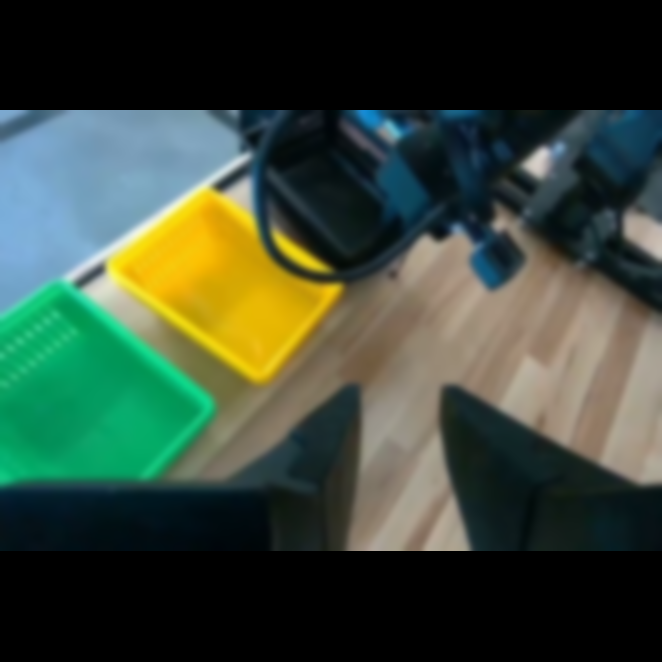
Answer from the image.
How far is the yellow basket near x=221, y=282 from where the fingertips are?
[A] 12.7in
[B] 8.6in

[A]

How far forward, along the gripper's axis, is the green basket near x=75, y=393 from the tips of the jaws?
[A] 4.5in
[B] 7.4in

[B]

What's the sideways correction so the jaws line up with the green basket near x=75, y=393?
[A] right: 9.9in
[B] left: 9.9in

[B]

